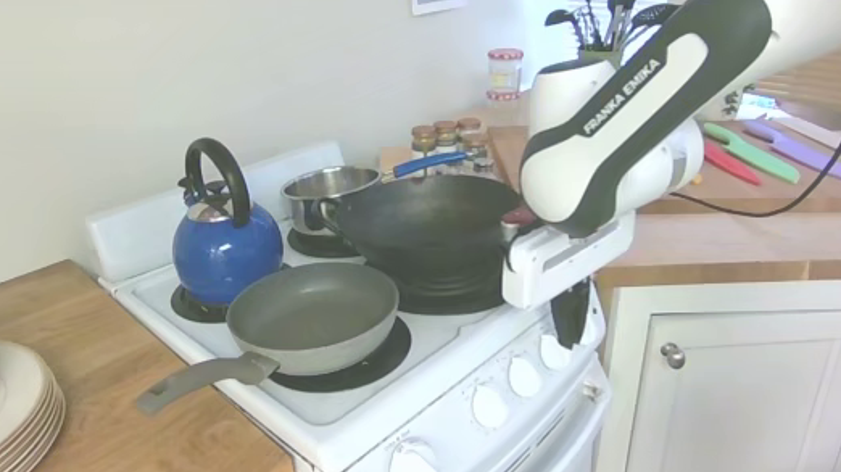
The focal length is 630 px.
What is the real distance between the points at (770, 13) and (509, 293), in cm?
37.9
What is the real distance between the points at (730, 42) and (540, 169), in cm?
17.9
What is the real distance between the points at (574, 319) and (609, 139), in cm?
32.8
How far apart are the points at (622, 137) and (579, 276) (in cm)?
27.9
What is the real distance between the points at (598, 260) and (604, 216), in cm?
22.1
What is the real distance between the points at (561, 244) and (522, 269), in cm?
5.8
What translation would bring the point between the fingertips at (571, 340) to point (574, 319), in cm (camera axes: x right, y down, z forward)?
-0.6, -3.1, -2.7
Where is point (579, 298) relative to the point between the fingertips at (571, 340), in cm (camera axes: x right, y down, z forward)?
-0.2, -5.7, -3.2
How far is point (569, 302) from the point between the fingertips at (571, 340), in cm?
7.1
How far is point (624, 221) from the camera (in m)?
0.751
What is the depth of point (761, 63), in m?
0.420
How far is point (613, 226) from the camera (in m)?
0.745
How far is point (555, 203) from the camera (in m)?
0.549
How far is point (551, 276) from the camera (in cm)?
69.7
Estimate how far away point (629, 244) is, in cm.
76.9
